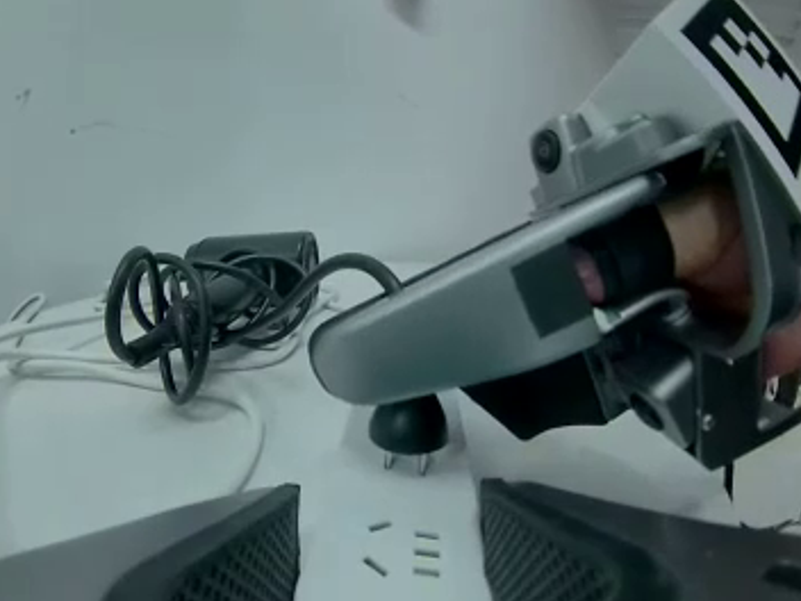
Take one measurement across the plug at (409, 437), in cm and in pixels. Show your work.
Physical size ≈ 2.6 cm
Edge pixels: (376, 445), (447, 430)
Size in pixels = sqrt((447 - 376)^2 + (445 - 430)^2) = 73 px
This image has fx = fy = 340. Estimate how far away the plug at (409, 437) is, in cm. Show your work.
Distance from the camera = focal length * physical size / size in pixels = 340 * 2.6 / 73 = 12.1 cm
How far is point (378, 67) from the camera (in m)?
0.518
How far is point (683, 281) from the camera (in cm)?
9.9
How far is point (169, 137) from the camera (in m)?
0.346
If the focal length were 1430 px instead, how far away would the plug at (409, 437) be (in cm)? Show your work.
Distance from the camera = focal length * physical size / size in pixels = 1430 * 2.6 / 73 = 50.9 cm
